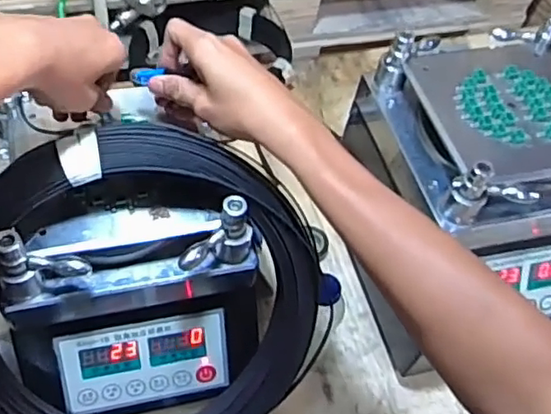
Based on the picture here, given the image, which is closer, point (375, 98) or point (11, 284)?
point (11, 284)

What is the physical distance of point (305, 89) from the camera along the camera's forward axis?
1.008 m

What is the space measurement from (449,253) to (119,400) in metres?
0.337

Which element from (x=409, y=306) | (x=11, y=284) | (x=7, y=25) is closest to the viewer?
(x=7, y=25)

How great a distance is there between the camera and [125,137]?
47.0 centimetres

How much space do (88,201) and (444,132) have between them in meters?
0.340

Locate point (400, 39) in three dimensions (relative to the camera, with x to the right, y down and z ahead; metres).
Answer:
(0.127, -0.171, 0.638)

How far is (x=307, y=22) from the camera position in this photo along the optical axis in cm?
111.1

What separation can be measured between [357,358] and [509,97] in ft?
1.121

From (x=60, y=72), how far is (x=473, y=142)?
1.290 ft

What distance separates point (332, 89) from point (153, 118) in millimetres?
496

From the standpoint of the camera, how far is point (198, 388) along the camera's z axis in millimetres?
576

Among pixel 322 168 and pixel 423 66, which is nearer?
pixel 322 168

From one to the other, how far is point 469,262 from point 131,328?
0.299 meters

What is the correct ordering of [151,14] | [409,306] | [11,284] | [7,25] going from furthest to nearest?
[151,14] > [11,284] > [409,306] > [7,25]

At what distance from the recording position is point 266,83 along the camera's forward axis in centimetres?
45.6

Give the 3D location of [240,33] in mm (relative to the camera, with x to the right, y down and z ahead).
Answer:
(-63, -310, 1087)

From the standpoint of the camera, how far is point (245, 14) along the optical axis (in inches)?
42.58

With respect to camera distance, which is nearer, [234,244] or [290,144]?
[290,144]

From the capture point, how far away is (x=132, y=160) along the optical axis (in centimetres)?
46.6

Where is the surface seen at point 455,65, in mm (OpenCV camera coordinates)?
(186, -148, 652)

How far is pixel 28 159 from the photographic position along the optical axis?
478mm

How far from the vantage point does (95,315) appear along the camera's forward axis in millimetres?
561
